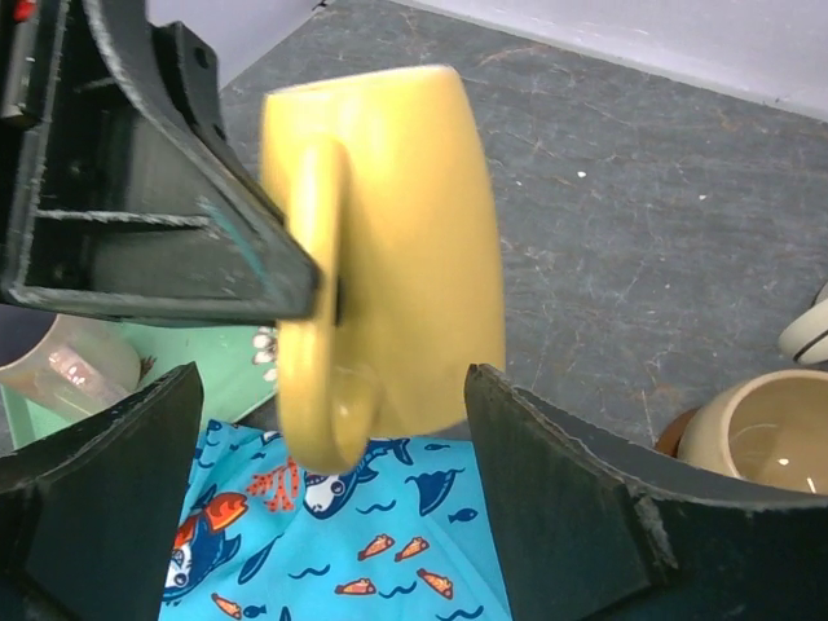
If a gripper meant to grasp the leftmost of the beige cup at column 56, row 356 or the yellow cup at column 373, row 158 in the image slipped onto the other one, which did it end up grasping? the yellow cup
After spinning the image a full circle, would the beige cup at column 56, row 356 lie right or left of centre? left
If the image is revealed gradually from the bottom up, which of the yellow cup at column 373, row 158 or the beige cup at column 56, row 356 appears last? the yellow cup
